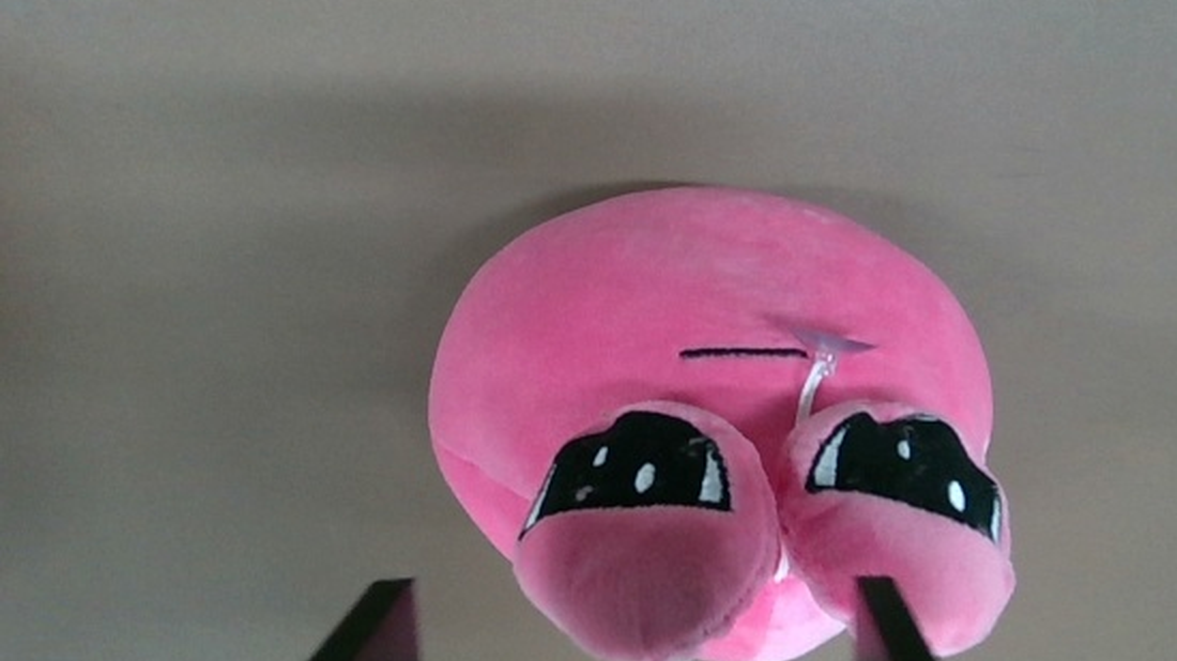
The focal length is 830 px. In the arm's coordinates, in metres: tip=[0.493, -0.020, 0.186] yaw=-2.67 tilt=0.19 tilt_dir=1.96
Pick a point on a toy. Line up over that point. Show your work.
Toy: pixel (700, 469)
Where the gripper would land: (636, 590)
Offset right in the image ≈ 0.014 m
Offset up in the image ≈ 0.016 m
Image right, in the arm's axes = (cos(yaw), sin(yaw)) = (cos(-2.67), sin(-2.67)) = (-0.891, -0.454)
Image up, in the arm's axes = (-sin(yaw), cos(yaw)) = (0.454, -0.891)
Move = offset right × image right + offset up × image up = 0.014 × (-0.891, -0.454) + 0.016 × (0.454, -0.891) = (-0.005, -0.021) m
Target = tip + move = (0.493, -0.020) + (-0.005, -0.021) = (0.488, -0.041) m
Distance to move = √((-0.005)² + (-0.021)²) = 0.022 m
Lined up before moving (within 0.02 m)? 0.022 ≥ 0.02, so no
